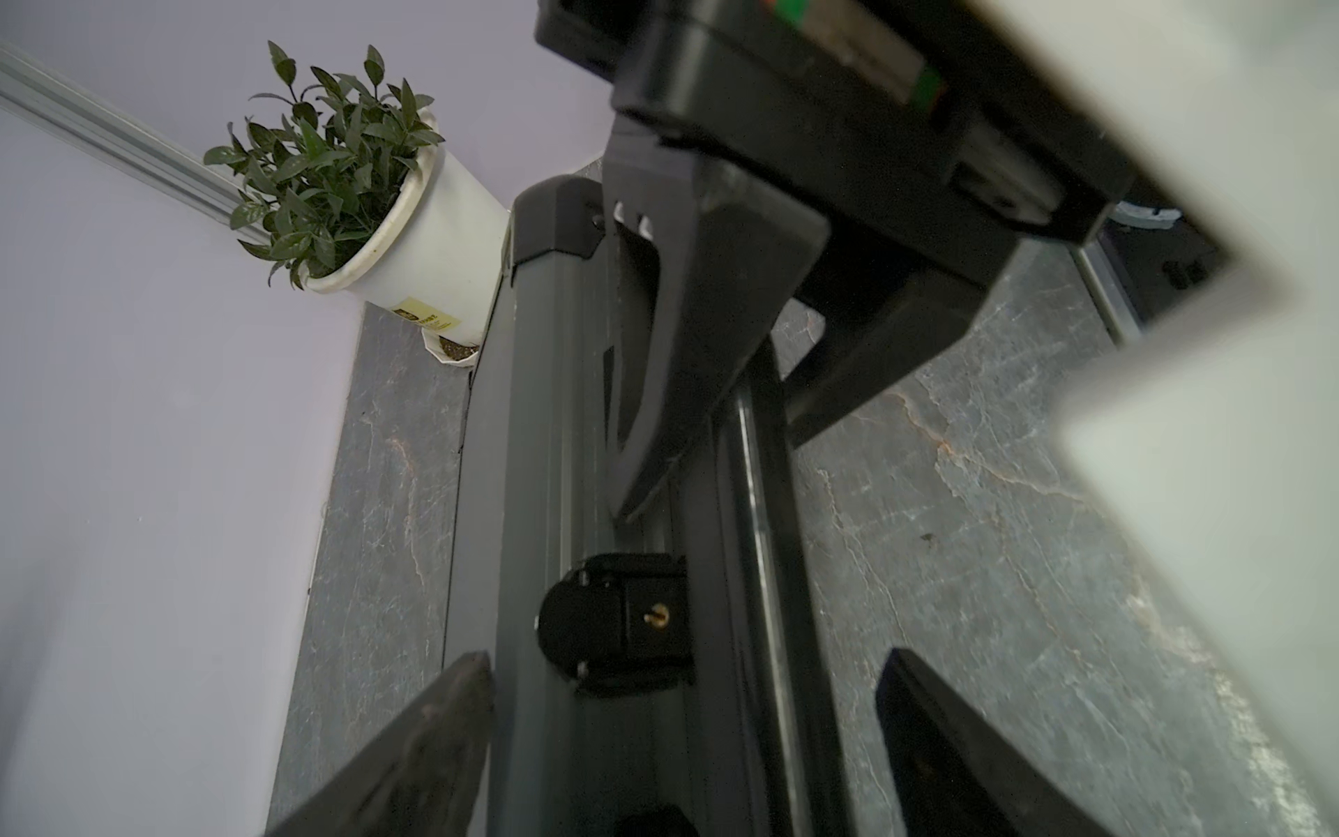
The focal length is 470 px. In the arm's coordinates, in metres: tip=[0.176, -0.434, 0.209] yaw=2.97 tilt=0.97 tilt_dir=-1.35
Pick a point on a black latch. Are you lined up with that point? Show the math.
Black latch: pixel (616, 623)
Where the gripper would land if it went straight down: (675, 677)
Gap right in the picture ≈ -0.007 m
Gap up in the picture ≈ 0.010 m
Picture right, in the arm's axes = (cos(yaw), sin(yaw)) = (cos(2.97), sin(2.97)) = (-0.985, 0.171)
Picture up, in the arm's axes = (-sin(yaw), cos(yaw)) = (-0.171, -0.985)
Move = gap right × picture right + gap up × picture up = -0.007 × (-0.985, 0.171) + 0.010 × (-0.171, -0.985) = (0.005, -0.011) m
Target = tip + move = (0.176, -0.434) + (0.005, -0.011) = (0.181, -0.445) m
Distance to move = √(0.005² + (-0.011)²) = 0.012 m
Lined up (within 0.02 m)? 0.012 < 0.02, so yes
